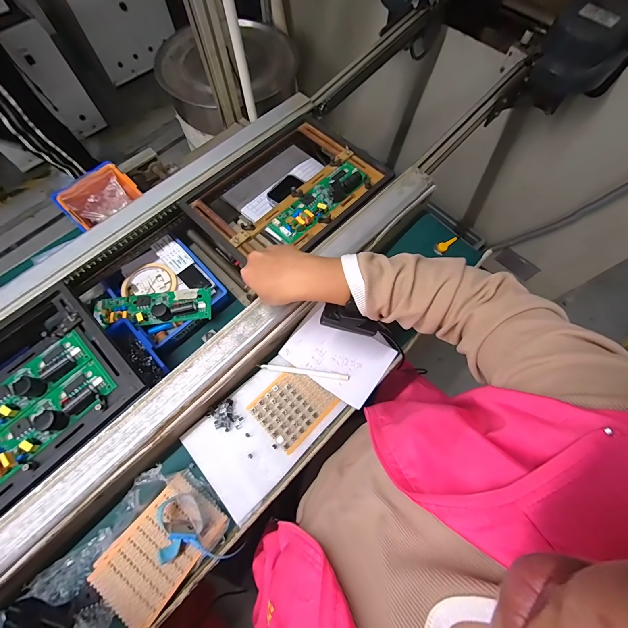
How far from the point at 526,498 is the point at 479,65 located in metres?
1.018

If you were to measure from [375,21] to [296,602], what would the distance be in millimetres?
1297

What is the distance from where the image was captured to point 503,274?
12.86 inches

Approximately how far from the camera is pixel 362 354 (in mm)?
461

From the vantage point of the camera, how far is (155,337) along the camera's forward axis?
0.518m

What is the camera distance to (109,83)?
6.502ft

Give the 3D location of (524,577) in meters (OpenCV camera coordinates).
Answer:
(0.063, 0.079, 0.092)

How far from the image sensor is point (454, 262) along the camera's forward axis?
34.2 cm

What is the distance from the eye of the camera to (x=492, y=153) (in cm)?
90.5

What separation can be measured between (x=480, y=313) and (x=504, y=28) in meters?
1.170

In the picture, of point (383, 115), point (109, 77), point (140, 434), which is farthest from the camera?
point (109, 77)

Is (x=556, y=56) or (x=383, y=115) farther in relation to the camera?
(x=383, y=115)

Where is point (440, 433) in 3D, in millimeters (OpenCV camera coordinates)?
(111, 104, 269)

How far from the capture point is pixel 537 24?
892 mm

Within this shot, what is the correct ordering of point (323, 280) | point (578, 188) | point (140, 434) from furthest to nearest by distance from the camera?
point (578, 188), point (140, 434), point (323, 280)

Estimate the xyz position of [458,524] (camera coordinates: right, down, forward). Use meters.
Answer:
(0.094, 0.136, 0.199)

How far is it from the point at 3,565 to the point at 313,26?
1.519 m

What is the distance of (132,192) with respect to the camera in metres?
0.576

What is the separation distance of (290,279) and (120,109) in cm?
258.1

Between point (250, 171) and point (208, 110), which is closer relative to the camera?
point (250, 171)

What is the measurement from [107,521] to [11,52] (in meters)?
1.983

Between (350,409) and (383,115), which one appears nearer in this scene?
(350,409)

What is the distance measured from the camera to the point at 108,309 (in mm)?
512
